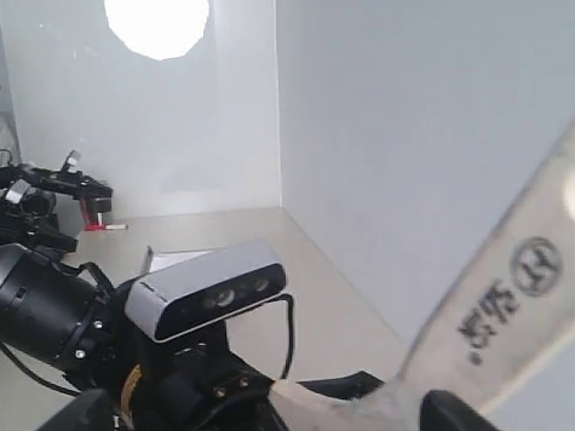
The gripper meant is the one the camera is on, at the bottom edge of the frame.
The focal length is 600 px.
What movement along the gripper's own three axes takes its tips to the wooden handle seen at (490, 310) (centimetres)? right 4.9, up 1.8, forward 1.6
